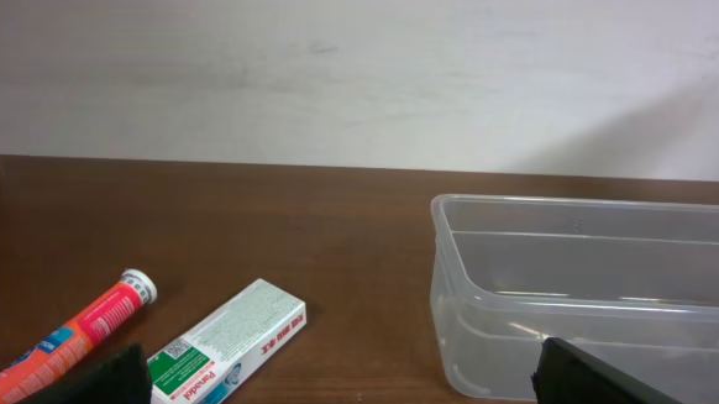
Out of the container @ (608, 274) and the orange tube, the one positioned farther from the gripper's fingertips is the container.
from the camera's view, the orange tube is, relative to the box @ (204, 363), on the left.
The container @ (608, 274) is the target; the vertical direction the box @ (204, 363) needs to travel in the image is up.
